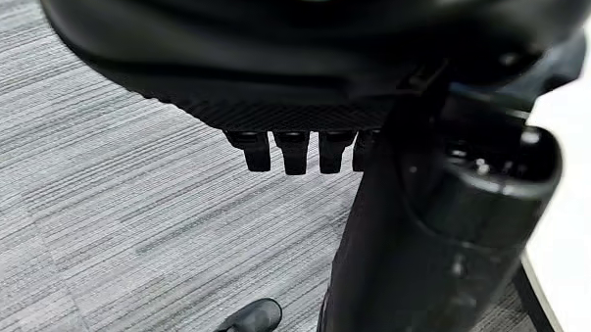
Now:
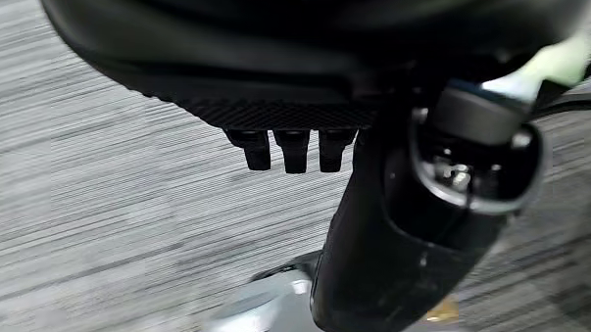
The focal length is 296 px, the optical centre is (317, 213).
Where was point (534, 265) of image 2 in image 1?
hidden
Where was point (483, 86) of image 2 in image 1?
moved
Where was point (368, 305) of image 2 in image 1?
on the gripper
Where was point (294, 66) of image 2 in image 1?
on the gripper
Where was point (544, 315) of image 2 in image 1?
hidden
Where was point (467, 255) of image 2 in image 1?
on the gripper
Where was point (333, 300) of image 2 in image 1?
on the gripper
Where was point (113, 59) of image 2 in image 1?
on the gripper
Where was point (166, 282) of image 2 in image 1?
out of view
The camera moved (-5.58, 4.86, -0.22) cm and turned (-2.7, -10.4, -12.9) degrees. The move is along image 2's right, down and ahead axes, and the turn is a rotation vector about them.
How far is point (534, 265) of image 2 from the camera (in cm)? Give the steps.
Match in image 1: hidden, so can't triangulate
Depth by eye ≈ 60.7 cm
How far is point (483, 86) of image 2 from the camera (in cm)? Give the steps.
Match in image 1: it moved, so can't triangulate
Depth by eye ≈ 4.9 cm
